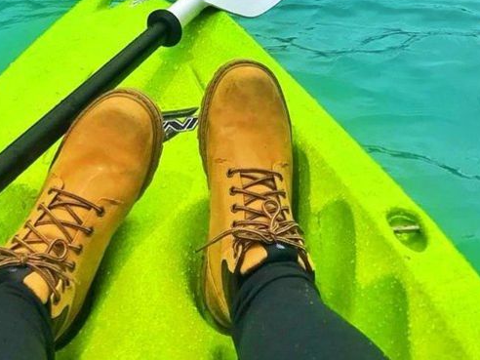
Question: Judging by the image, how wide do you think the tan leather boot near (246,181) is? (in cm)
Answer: About 9.2 centimetres across.

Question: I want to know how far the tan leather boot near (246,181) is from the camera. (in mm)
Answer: The camera is 1173 millimetres from the tan leather boot near (246,181).

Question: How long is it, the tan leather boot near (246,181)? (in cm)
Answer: Approximately 29.9 centimetres.

